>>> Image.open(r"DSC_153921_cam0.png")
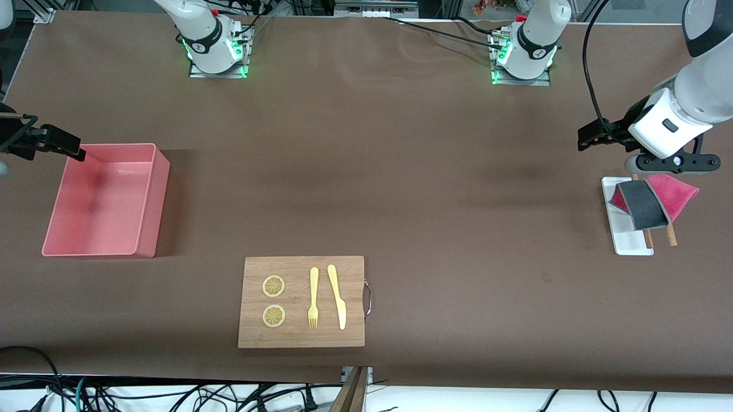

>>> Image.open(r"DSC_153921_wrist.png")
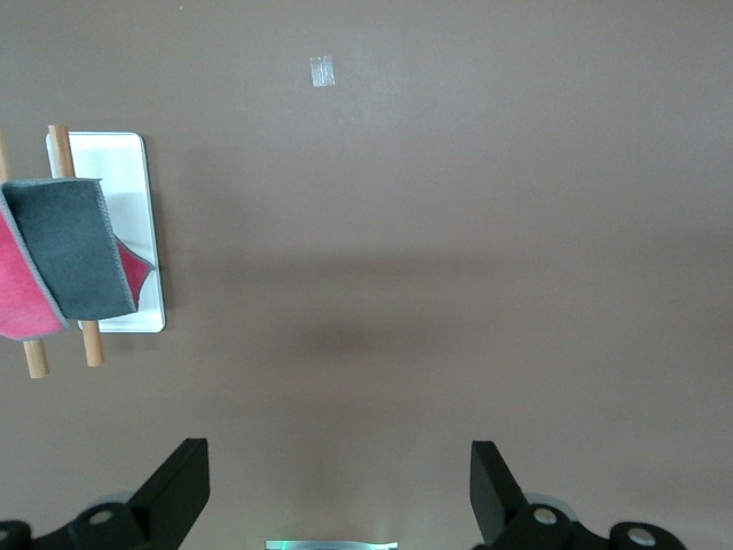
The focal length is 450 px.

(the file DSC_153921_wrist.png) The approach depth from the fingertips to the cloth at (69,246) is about 24.4 cm.
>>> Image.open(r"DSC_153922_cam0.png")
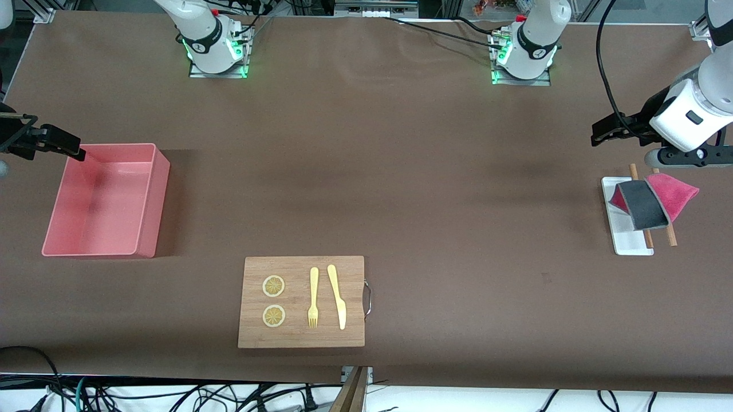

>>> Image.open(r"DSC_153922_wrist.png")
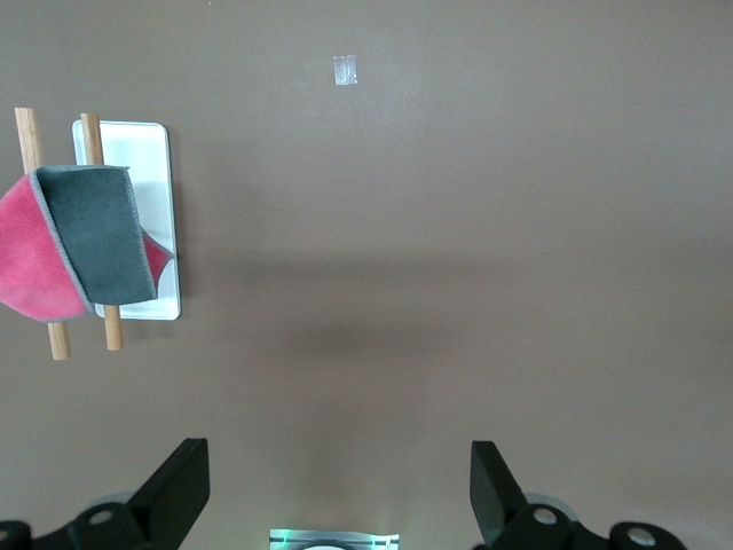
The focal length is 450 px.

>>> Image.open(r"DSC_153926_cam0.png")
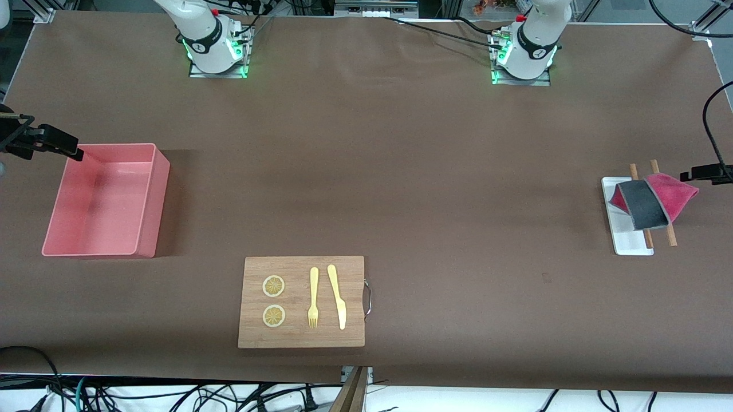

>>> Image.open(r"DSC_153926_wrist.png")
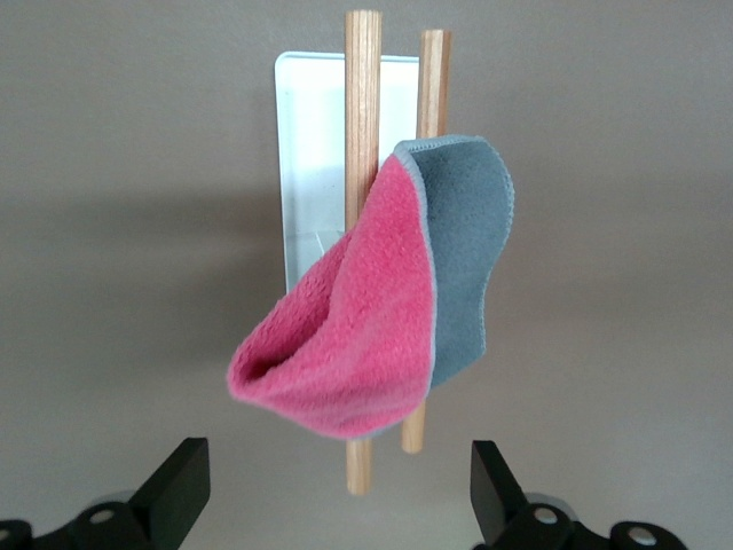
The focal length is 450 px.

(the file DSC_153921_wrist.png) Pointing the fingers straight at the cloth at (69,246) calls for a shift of 26.5 cm left and 7.1 cm up.
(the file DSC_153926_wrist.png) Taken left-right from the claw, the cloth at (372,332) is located 1.1 cm right.
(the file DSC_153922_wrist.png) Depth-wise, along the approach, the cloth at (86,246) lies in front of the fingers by 25.3 cm.
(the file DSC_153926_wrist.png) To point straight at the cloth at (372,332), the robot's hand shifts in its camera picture up.
